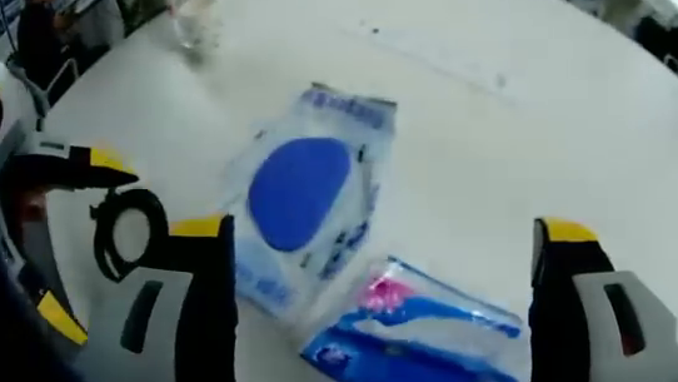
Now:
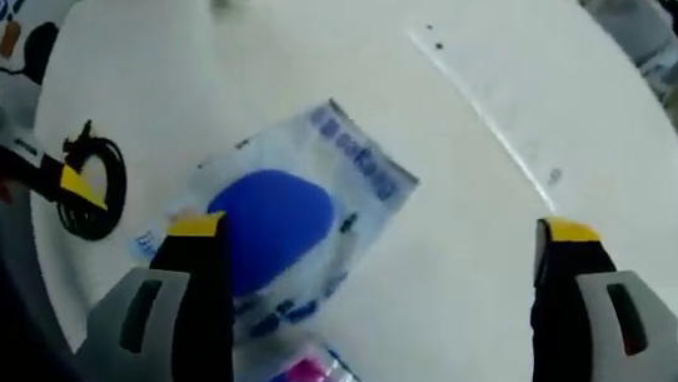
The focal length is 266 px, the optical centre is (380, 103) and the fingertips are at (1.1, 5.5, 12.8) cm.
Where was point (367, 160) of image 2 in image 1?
[355, 107]
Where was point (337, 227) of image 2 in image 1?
[355, 160]
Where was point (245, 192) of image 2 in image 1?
[276, 163]
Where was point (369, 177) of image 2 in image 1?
[362, 117]
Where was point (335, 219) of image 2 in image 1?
[351, 155]
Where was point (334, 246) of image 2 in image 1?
[359, 174]
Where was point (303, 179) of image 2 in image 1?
[316, 138]
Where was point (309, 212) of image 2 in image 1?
[330, 158]
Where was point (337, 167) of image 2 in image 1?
[336, 120]
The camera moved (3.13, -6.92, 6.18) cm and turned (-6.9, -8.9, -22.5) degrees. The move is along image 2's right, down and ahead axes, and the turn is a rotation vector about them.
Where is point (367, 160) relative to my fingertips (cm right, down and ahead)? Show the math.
Same point in image 1: (355, 107)
Lens distortion: small
Corrected for the turn = (355, 107) rotated by (6.9, 8.9, 22.5) degrees = (402, 74)
Parallax in y = 74 - 160 = -86 px
Pixels from centre = 74 - 103 = -29 px
Depth = (focal length * move down - pixels from centre * move ahead) / parallax = (266 * (-6.92) - (-29) * 6.18) / (-86) = (-1840.72 - (-179.22)) / (-86) = -1661.5 / (-86) = 19.3 cm
Right of the camera = (x - centre x) * depth / focal length = (367 - 380) * 19.3 / 266 = -0.9 cm
Down from the camera = (y - centre y) * depth / focal length = (160 - 103) * 19.3 / 266 = 4.1 cm
Offset = (right, down, depth) - fingertips = (-0.9, 4.1, 19.3) - (1.1, 5.5, 12.8) = (-2.0, -1.4, 6.5) cm
Would the fingertips close on that exact spot? no
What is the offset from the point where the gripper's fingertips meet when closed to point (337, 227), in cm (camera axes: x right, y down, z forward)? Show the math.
Same point in image 1: (355, 160)
Lens distortion: too large to triangulate
Depth ≈ 16.8 cm
Right of the camera ≈ -3.0 cm
Down from the camera ≈ 8.6 cm
Offset = (right, down, depth) - fingertips = (-3.0, 8.6, 16.8) - (1.1, 5.5, 12.8) = (-4.1, 3.1, 4.0) cm
Would the fingertips close on that exact spot? no
